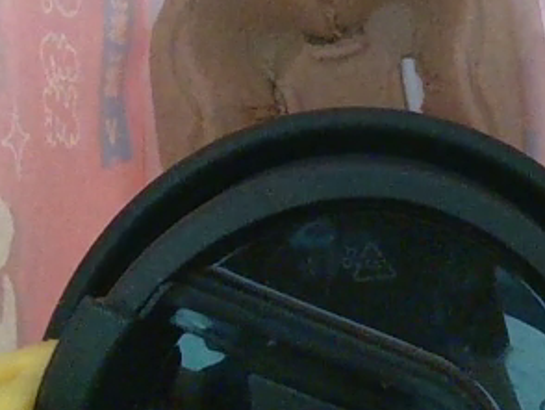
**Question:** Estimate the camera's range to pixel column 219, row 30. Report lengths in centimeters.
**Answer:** about 19.3 cm

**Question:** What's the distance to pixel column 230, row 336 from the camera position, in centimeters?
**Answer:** about 8.3 cm

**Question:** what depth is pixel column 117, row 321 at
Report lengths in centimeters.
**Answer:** about 7.8 cm

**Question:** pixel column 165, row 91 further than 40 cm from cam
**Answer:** no

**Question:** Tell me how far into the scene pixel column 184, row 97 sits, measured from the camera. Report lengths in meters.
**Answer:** about 0.194 m

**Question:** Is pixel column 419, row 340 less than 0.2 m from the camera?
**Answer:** yes

